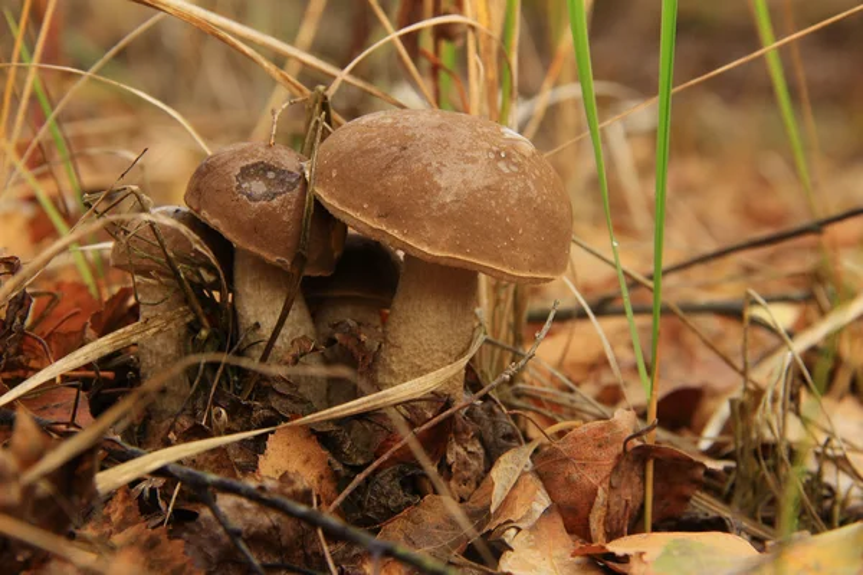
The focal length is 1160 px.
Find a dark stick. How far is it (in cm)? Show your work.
Location: (683, 306)
Opposite edges: (528, 315), (810, 298)
Span in the image = √((810 − 528)² + (315 − 298)²) = 283 px
Actual span ≈ 12.4 cm
Distance = focal length × actual span / span in the image = 1160 × 12.4 / 283 = 50.8 cm
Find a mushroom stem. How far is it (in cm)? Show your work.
Location: (427, 328)
Opposite edges: (412, 419), (443, 266)
Span in the image = √((443 − 412)² + (419 − 266)²) = 156 px
Actual span ≈ 4.8 cm
Distance = focal length × actual span / span in the image = 1160 × 4.8 / 156 = 35.7 cm
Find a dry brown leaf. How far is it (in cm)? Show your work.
Location: (583, 467)
Opposite edges: (560, 511), (619, 410)
Span in the image = √((619 − 560)² + (511 − 410)²) = 117 px
Actual span ≈ 3.5 cm
Distance = focal length × actual span / span in the image = 1160 × 3.5 / 117 = 34.7 cm
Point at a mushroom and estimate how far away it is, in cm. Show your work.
Location: (445, 224)
Opposite edges: (427, 109), (462, 394)
Span in the image = √((462 − 427)² + (394 − 109)²) = 287 px
Actual span ≈ 7.9 cm
Distance = focal length × actual span / span in the image = 1160 × 7.9 / 287 = 31.9 cm
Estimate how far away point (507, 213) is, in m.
0.318
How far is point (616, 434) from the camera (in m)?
0.351
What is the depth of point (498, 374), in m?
0.408
